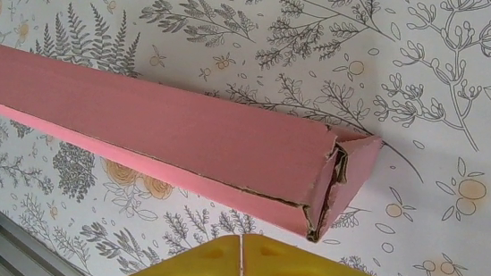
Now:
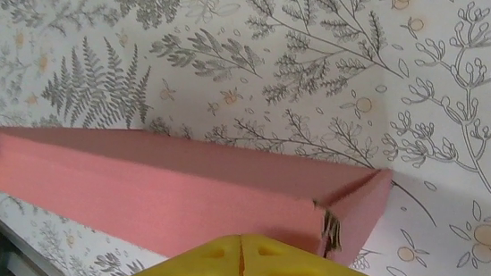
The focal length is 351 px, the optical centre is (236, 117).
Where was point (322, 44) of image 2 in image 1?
[316, 8]
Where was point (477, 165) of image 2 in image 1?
[463, 123]
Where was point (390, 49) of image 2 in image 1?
[383, 13]
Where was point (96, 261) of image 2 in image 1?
[81, 231]
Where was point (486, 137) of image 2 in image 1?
[473, 96]
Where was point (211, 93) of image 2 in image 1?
[203, 58]
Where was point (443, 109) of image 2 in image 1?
[432, 70]
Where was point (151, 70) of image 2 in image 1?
[141, 36]
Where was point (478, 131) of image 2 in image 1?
[464, 91]
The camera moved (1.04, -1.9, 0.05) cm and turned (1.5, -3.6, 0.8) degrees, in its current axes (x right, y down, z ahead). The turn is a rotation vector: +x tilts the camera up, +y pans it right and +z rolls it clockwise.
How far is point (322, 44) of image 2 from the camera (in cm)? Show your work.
Match in image 1: (316, 8)
Lens distortion: small
With the camera's turn undone = (316, 8) rotated by (-1.5, 3.6, -0.8) degrees = (337, 15)
Disparity in y = 15 - 44 = -29 px
Pixels from centre = 15 - 117 = -102 px
Depth = (focal length · move down - pixels from centre · move ahead) / disparity = (351 · (-1.9) - (-102) · 0.05) / (-29) = (-666.9 - (-5.1)) / (-29) = -661.8 / (-29) = 22.8 cm
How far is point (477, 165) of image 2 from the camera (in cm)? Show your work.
Match in image 1: (463, 123)
Lens distortion: small
With the camera's turn undone = (463, 123) rotated by (-1.5, 3.6, -0.8) degrees = (496, 129)
Disparity in y = 129 - 165 = -36 px
Pixels from centre = 129 - 117 = 12 px
Depth = (focal length · move down - pixels from centre · move ahead) / disparity = (351 · (-1.9) - 12 · 0.05) / (-36) = (-666.9 - 0.6) / (-36) = -667.5 / (-36) = 18.5 cm
